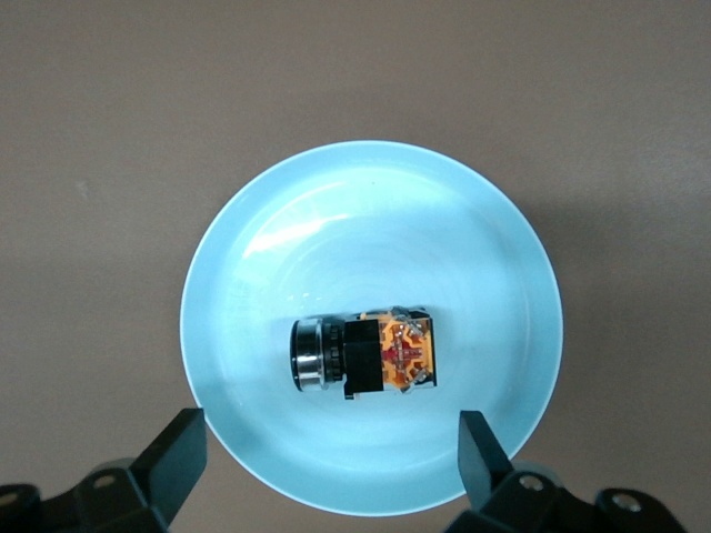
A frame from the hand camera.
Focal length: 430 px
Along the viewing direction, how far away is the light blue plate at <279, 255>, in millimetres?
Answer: Approximately 221 millimetres.
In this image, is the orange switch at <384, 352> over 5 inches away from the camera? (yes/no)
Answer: Yes
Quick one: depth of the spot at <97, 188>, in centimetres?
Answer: Somewhere near 23.0 centimetres.
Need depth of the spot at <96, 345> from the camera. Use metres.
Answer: I'd estimate 0.237 metres.
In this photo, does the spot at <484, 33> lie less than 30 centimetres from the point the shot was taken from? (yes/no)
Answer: Yes
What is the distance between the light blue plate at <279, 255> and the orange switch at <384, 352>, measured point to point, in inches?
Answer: Around 2.9 inches, point to point.
